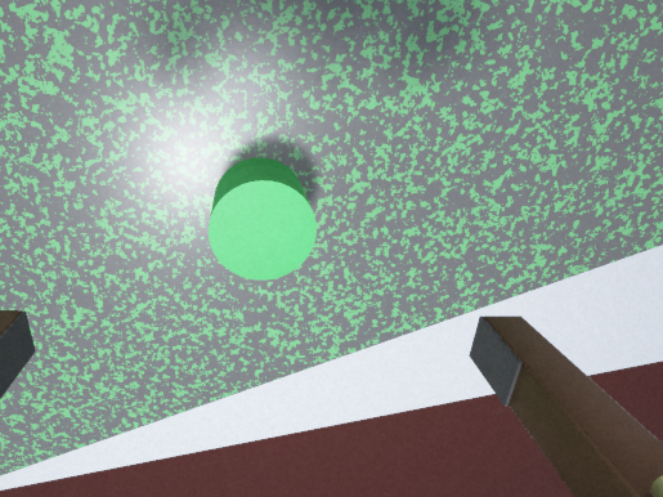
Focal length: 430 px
Please report the distance between the lens and the cylinder at (261, 220). In millimetres, please. Tell me briefly.
203 mm, roughly.

Estimate depth: point (532, 192). In millimetres, please. Tell me briefly.
277 mm from the camera.

Could you estimate how much farther point (398, 366) is from the camera than point (147, 258) (millimetres)? Answer in a sentence.
I'd say 72 mm.

Can you tell me whether point (406, 354) or point (280, 274) is closer to the camera? Tell me briefly.
Closer: point (280, 274)

Using depth, how far is point (317, 264) from the cylinder at (261, 220) (millimetres)? Answer in a sentence.
It comes to 75 mm.

If I'm looking through this camera, how far away is point (317, 264) (millimetres)? Tell me briefly.
Somewhere near 270 mm.

